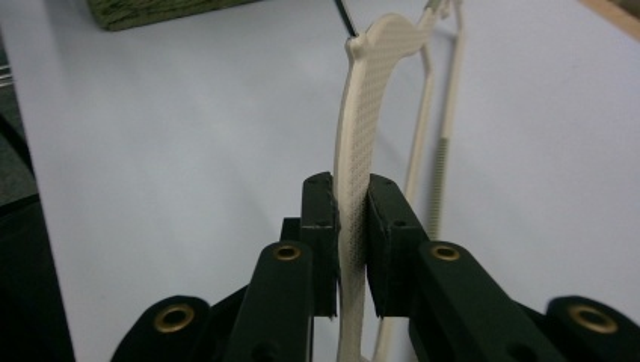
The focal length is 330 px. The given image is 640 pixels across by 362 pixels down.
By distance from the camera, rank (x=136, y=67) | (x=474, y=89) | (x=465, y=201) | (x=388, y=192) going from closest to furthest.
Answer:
(x=388, y=192) → (x=465, y=201) → (x=136, y=67) → (x=474, y=89)

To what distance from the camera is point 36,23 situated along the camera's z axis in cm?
23.6

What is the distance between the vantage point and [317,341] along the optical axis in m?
0.15

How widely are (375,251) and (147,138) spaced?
0.555 feet

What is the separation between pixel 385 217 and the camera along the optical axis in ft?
0.26

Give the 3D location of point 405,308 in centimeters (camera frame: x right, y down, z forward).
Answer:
(2.0, 3.0, 7.6)

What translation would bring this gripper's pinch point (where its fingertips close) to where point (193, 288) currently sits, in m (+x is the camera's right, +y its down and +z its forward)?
(-0.069, 0.045, 0.043)

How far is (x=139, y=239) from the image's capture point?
16.5 centimetres

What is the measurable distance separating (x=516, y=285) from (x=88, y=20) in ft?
1.10

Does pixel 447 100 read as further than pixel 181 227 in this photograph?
Yes

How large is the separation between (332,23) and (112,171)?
0.20 meters

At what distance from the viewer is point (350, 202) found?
9.0 cm

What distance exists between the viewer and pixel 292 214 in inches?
7.12

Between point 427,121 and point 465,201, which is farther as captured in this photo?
point 427,121

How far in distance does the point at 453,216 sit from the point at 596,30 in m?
0.28

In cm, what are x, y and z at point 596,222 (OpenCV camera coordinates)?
(17.2, 2.6, 20.2)

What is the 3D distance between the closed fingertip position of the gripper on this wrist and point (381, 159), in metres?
0.10

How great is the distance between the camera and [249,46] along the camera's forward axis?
24.8 centimetres

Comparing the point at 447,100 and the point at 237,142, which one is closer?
the point at 237,142

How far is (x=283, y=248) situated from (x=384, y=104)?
7.25 inches

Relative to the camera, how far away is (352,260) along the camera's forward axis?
0.285ft

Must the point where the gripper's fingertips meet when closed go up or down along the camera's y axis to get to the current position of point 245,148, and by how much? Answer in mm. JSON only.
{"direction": "up", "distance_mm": 26}

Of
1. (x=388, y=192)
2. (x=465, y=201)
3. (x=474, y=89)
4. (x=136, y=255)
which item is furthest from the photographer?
(x=474, y=89)

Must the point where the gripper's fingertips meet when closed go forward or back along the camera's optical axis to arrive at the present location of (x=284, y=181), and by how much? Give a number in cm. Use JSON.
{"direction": "forward", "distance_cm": 7.9}

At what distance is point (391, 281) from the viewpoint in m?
0.07

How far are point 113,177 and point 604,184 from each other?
30.7cm

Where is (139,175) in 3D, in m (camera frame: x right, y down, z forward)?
(-0.101, -0.003, 0.183)
